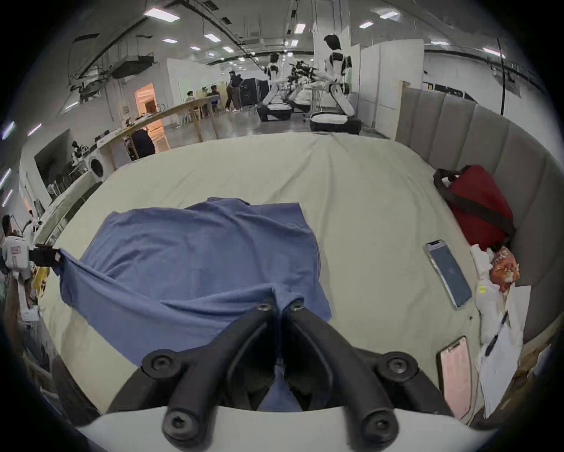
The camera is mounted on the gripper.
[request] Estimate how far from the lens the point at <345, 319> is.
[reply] approx. 186 mm
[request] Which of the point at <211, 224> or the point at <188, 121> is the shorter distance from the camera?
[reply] the point at <211, 224>
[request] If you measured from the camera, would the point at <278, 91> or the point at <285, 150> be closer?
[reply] the point at <285, 150>
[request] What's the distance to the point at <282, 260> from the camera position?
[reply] approx. 252 mm
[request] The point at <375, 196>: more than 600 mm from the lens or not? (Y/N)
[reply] N
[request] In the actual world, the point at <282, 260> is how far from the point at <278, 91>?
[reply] approx. 3740 mm
